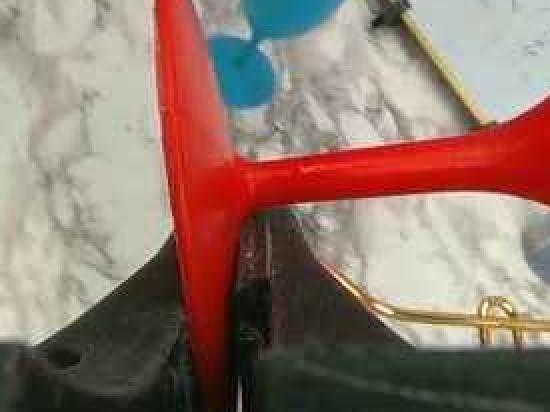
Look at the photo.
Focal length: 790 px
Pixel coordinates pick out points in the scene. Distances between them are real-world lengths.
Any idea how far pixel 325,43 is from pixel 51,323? 363mm
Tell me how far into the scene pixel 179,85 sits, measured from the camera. 96mm
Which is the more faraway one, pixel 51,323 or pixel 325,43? pixel 325,43
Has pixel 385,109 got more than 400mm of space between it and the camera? yes
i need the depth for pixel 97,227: 550mm
